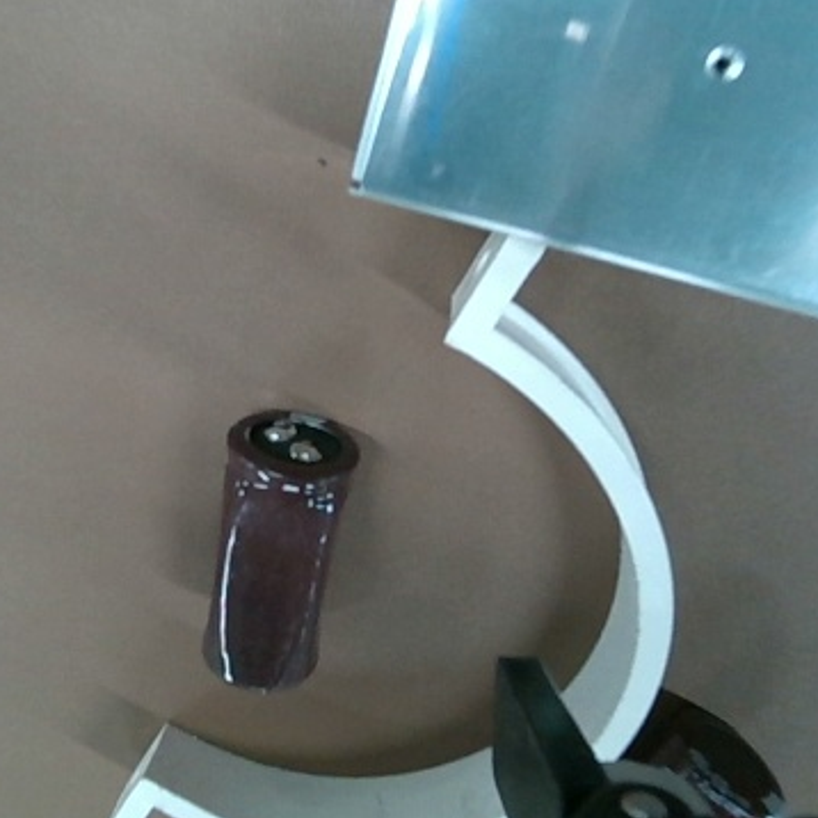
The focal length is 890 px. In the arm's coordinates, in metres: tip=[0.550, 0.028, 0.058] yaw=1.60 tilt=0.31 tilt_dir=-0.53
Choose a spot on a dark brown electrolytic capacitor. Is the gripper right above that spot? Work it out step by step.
Dark brown electrolytic capacitor: pixel (282, 549)
Spot straight below the gripper: (271, 587)
Gap right in the picture ≈ 0.003 m
Gap up in the picture ≈ 0.010 m
Picture right, in the arm's axes = (cos(yaw), sin(yaw)) = (cos(1.60), sin(1.60)) = (-0.029, 1.000)
Picture up, in the arm's axes = (-sin(yaw), cos(yaw)) = (-1.000, -0.029)
Move = gap right * picture right + gap up * picture up = 0.003 * (-0.029, 1.000) + 0.010 * (-1.000, -0.029) = (-0.010, 0.003) m
Goal = tip + move = (0.550, 0.028) + (-0.010, 0.003) = (0.540, 0.031) m
Distance to move = sqrt((-0.010)^2 + 0.003^2) = 0.010 m
Lined up (within 0.02 m)? 0.010 < 0.02, so yes
